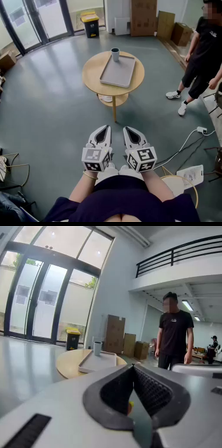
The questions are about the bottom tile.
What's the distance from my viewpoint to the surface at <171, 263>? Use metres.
Approximately 1.519 metres.
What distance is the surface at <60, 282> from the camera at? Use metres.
Roughly 2.208 metres from the viewpoint.
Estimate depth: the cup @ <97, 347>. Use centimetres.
84.7 centimetres.
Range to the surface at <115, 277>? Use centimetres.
Depth: 264.6 centimetres.
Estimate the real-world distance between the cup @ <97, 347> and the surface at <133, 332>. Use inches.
Straight line: 115.5 inches.
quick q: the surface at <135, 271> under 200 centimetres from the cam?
No
